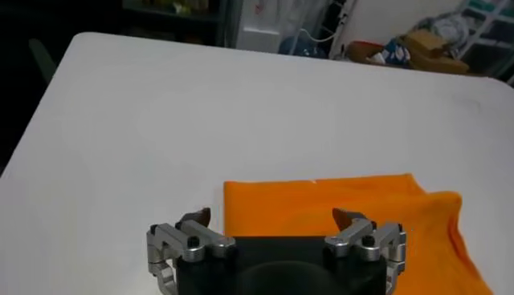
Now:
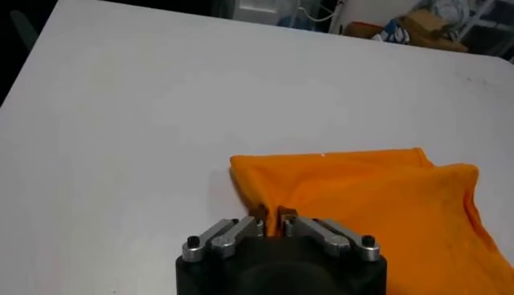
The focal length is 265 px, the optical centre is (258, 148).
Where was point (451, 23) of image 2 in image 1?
[451, 42]
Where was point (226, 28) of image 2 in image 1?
[228, 58]
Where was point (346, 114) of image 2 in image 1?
[343, 141]
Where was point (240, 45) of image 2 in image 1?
[242, 74]
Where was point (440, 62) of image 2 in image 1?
[437, 85]
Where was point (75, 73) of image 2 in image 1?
[86, 107]
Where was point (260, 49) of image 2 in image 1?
[261, 78]
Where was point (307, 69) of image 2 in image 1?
[306, 97]
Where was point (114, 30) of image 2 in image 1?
[124, 63]
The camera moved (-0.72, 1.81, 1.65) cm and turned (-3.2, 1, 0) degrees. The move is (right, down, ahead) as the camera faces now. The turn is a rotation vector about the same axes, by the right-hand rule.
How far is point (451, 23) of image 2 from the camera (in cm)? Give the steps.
Match in image 1: (451, 42)
Lens distortion: small
Corrected for the turn = (451, 42) rotated by (3.2, -1, 0) degrees = (449, 26)
Disparity in y = 26 - 23 = 3 px, too small to triangulate
Estimated depth: about 215.8 cm
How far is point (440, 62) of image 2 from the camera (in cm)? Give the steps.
Match in image 1: (437, 85)
Lens distortion: small
Corrected for the turn = (437, 85) rotated by (3.2, -1, 0) degrees = (433, 70)
Disparity in y = 70 - 62 = 8 px, too small to triangulate
Estimated depth: about 65.7 cm
